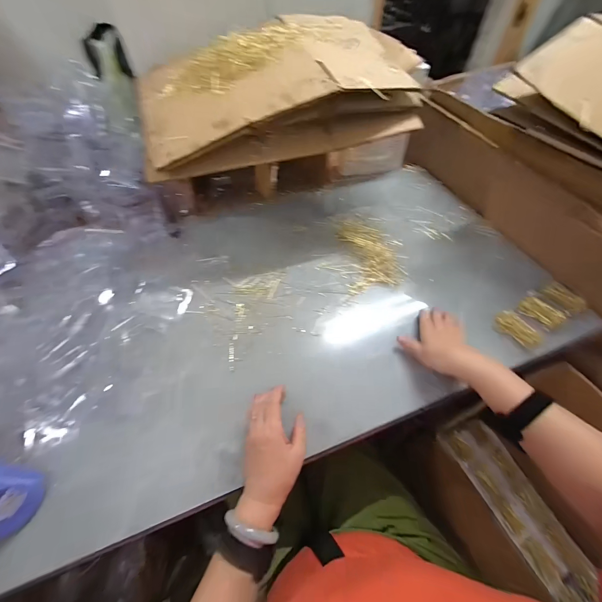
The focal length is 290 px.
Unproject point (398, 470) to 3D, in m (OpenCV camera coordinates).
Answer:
(0.242, 0.421, 0.708)

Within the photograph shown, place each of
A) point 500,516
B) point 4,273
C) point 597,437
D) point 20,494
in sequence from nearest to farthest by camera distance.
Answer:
point 597,437 < point 20,494 < point 4,273 < point 500,516

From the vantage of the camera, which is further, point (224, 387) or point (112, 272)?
point (112, 272)

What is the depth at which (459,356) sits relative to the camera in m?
0.418

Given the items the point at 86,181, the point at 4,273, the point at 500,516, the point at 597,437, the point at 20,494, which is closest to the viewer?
the point at 597,437

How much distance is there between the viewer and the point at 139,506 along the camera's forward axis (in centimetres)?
38.2

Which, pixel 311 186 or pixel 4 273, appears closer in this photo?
pixel 4 273

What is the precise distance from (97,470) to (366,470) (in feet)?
1.467

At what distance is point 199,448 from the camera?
16.25 inches

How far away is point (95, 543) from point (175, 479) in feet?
0.360

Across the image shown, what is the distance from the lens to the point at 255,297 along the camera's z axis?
0.565 metres

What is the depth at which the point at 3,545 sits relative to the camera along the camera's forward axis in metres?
0.353

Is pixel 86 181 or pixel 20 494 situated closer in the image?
pixel 20 494

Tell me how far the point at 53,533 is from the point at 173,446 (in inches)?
6.38

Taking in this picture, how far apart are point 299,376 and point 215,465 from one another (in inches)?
6.98

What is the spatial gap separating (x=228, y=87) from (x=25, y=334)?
572 millimetres

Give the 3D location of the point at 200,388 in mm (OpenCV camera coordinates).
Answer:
(-162, 140, 460)

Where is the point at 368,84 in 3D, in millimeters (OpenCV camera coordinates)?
(118, -379, 500)

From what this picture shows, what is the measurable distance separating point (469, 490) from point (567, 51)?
0.752 meters

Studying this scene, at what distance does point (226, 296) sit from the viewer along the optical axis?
0.561m

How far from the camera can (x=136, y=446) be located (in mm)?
418

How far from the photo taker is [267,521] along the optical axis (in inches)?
13.46

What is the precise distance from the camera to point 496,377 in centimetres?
37.6
